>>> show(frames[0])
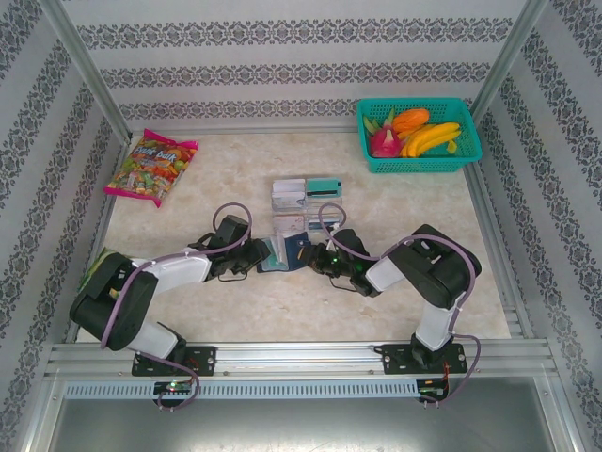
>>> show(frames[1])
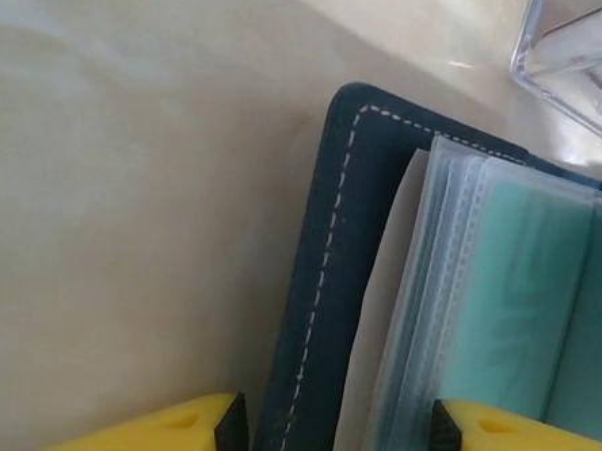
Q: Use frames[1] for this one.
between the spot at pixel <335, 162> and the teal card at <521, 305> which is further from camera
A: Looks like the teal card at <521, 305>.
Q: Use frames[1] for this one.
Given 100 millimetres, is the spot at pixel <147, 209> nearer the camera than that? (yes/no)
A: Yes
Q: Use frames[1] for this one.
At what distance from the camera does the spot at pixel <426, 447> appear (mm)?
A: That's 95 millimetres.
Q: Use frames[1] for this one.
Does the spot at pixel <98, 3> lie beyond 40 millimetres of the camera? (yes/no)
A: Yes
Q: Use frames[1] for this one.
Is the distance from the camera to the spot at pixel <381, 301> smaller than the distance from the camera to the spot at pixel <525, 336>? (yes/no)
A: Yes
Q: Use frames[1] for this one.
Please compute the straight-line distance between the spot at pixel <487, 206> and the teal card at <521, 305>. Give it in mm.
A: The distance is about 29 millimetres.
